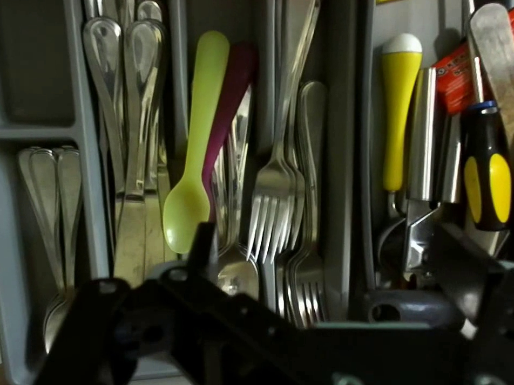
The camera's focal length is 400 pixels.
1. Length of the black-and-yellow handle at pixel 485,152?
approximately 3.7 inches
